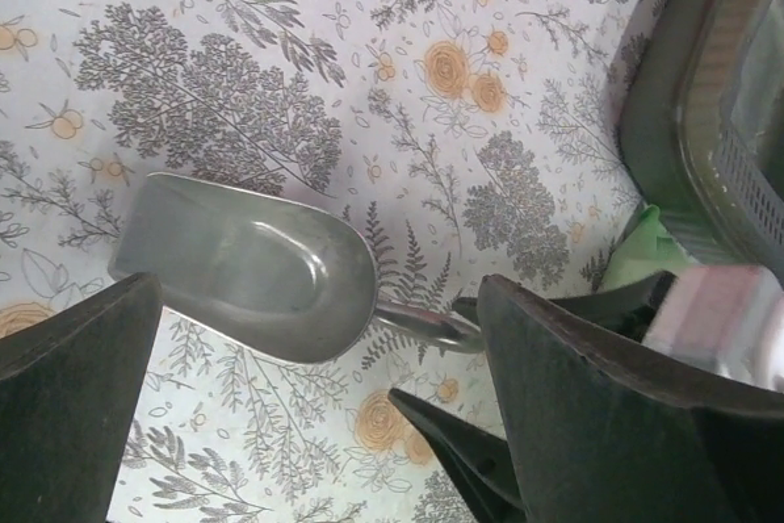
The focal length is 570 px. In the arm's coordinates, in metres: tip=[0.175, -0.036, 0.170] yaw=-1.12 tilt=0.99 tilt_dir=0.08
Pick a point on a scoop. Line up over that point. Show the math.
Scoop: at (261, 263)
Going straight down, the gripper lands at: (174, 258)
Error right in the image: about 0.050 m
Error up in the image: about -0.004 m
Image right, in the arm's axes = (cos(yaw), sin(yaw)) = (cos(-1.12), sin(-1.12)) = (0.436, -0.900)
Image up, in the arm's axes = (-sin(yaw), cos(yaw)) = (0.900, 0.436)
Move = error right * image right + error up * image up = 0.050 * (0.436, -0.900) + (-0.004) * (0.900, 0.436) = (0.018, -0.047) m
Goal = tip + move = (0.175, -0.036) + (0.018, -0.047) = (0.193, -0.083) m
Length of the move = sqrt(0.018^2 + (-0.047)^2) = 0.050 m
Already lined up (within 0.02 m)? 0.050 >= 0.02, so no
